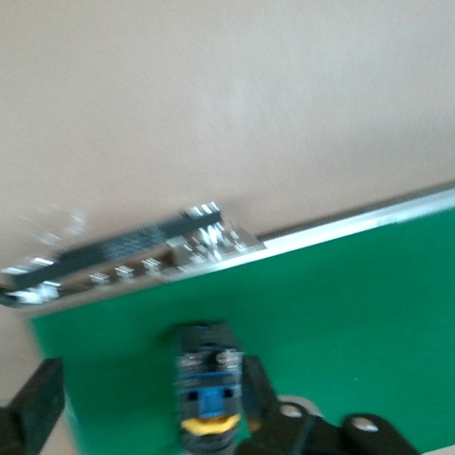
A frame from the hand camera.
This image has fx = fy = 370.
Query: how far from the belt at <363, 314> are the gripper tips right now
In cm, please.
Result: 12.3 cm
